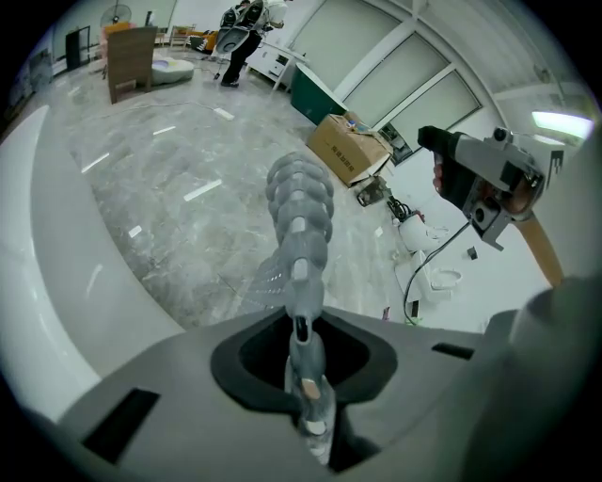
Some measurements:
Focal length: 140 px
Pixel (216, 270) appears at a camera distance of 66 cm.
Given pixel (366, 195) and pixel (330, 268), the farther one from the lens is pixel (366, 195).
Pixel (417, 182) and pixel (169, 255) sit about 357 cm from each other.
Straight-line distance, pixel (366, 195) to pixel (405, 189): 148 cm.
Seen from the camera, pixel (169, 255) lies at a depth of 56 cm.
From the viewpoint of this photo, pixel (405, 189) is 239 cm away.
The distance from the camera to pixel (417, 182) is 221 cm.
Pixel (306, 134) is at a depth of 175 cm.
